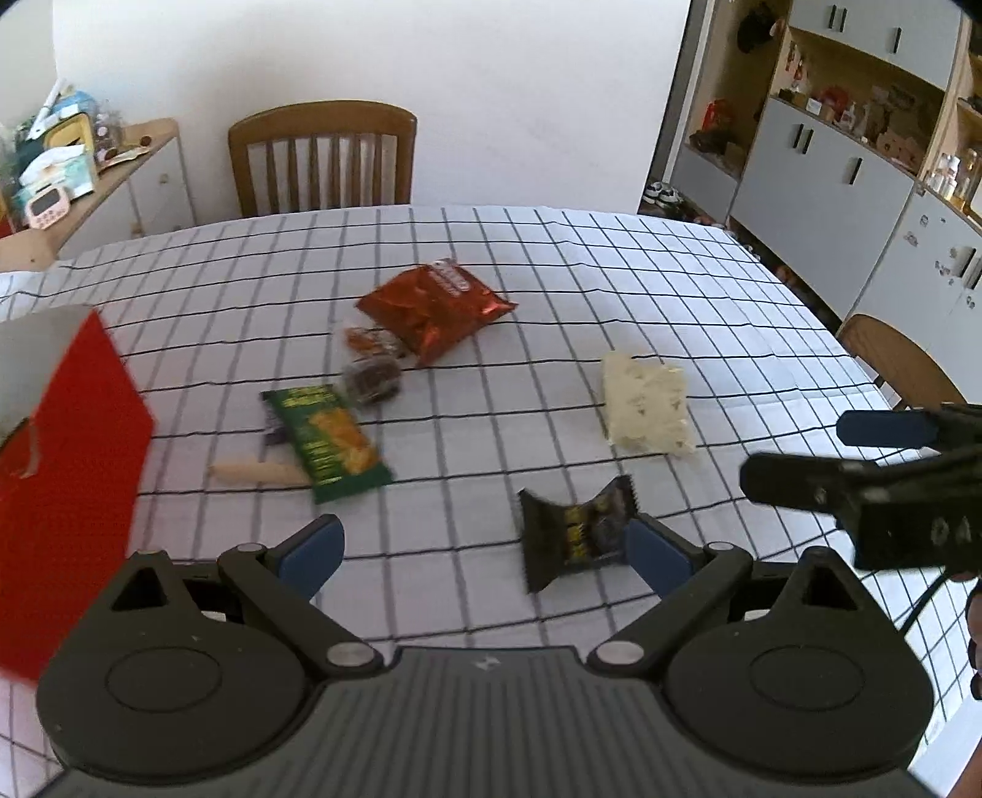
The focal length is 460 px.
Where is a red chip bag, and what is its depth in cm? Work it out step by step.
Position in the image: (436, 310)
Edges: (411, 268), (459, 342)
Apparent size = sqrt((459 - 411)^2 + (342 - 268)^2) = 88 px
True size: about 6.6 cm
Depth = focal length * true size / apparent size = 460 * 6.6 / 88 = 34.5 cm
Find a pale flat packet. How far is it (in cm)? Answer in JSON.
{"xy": [645, 406], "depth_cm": 30.0}
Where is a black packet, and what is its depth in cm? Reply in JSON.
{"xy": [574, 531], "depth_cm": 22.6}
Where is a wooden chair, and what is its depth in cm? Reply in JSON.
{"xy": [325, 118], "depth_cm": 83.4}
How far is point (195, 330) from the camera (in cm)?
33.9
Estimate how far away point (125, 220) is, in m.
0.60
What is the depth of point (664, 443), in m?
0.29
